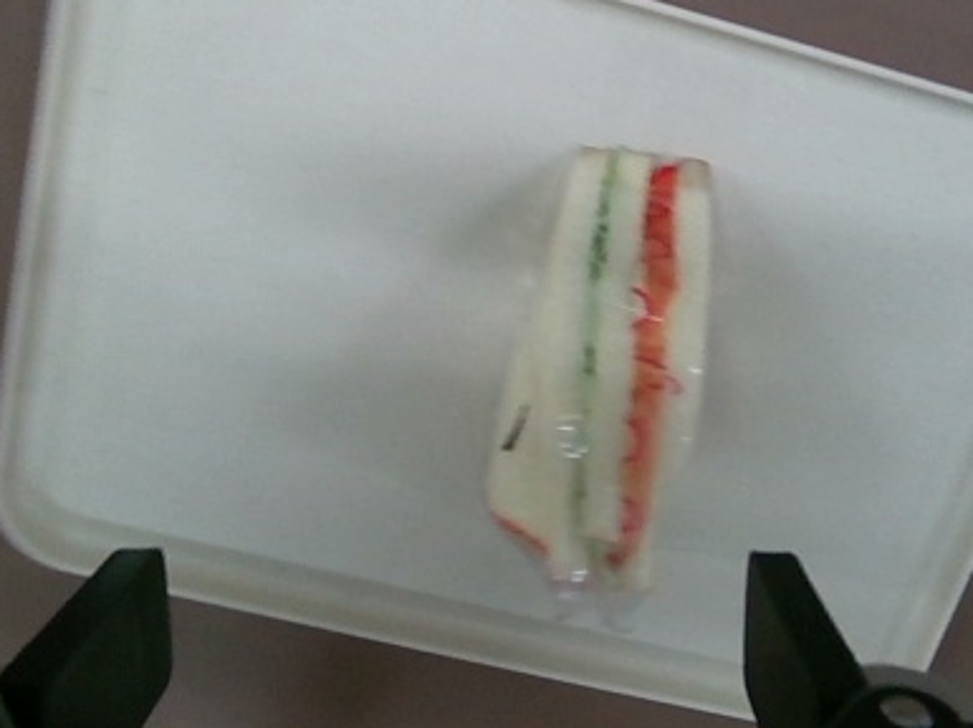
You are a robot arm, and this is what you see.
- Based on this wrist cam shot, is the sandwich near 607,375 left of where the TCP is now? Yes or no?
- no
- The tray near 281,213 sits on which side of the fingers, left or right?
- left
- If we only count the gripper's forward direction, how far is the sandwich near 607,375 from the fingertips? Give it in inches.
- 5.1 inches
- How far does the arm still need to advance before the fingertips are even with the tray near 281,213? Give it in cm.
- 19.7 centimetres
